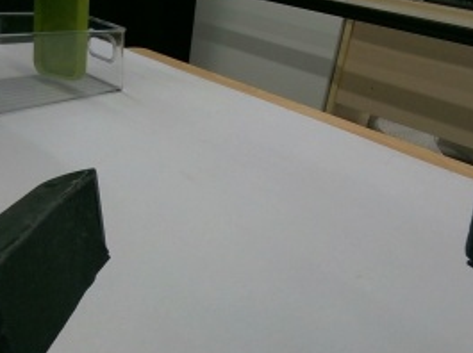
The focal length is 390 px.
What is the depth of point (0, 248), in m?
0.061
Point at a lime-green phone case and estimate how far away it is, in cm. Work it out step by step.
Pixel: (63, 63)
Opposite edges: (34, 11), (88, 11)
Apparent size = 88 - 34 = 54 px
True size ≈ 5.9 cm
Distance from the camera = focal length × true size / apparent size = 390 × 5.9 / 54 = 42.6 cm
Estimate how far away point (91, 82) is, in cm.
43.6
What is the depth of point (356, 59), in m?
1.474
